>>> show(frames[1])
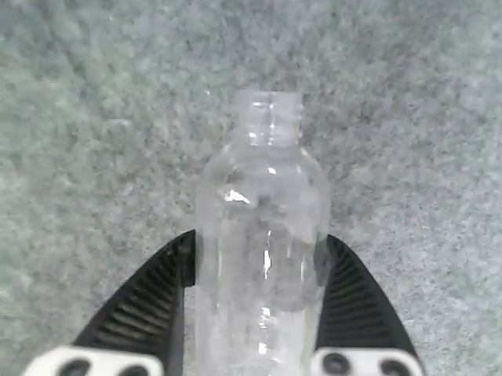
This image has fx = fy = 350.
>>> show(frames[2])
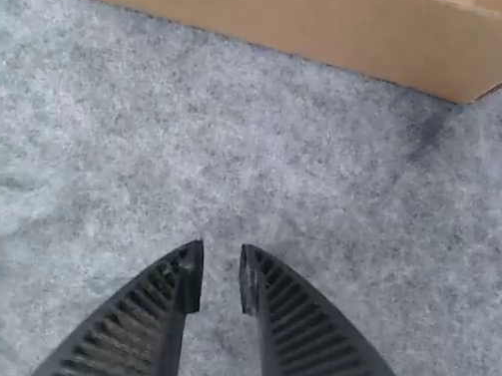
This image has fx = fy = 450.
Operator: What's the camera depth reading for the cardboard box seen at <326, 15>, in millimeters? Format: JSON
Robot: {"estimate_mm": 133}
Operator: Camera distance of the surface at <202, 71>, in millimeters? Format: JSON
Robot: {"estimate_mm": 156}
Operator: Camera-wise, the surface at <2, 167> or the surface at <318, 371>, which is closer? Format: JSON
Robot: {"estimate": "surface at <318, 371>"}
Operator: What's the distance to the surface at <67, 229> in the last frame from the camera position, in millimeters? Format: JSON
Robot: {"estimate_mm": 143}
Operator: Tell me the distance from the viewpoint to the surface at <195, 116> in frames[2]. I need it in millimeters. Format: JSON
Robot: {"estimate_mm": 153}
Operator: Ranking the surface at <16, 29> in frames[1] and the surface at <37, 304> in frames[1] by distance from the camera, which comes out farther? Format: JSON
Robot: {"estimate": "surface at <37, 304> in frames[1]"}
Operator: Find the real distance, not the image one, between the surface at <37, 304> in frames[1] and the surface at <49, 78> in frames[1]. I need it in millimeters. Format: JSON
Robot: {"estimate_mm": 85}
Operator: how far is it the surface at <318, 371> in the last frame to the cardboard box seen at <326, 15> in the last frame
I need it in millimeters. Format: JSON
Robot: {"estimate_mm": 99}
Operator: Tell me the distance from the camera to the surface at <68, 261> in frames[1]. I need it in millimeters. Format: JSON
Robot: {"estimate_mm": 131}
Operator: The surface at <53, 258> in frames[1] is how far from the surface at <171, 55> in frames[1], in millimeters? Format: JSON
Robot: {"estimate_mm": 85}
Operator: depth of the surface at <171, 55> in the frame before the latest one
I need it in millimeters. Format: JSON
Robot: {"estimate_mm": 112}
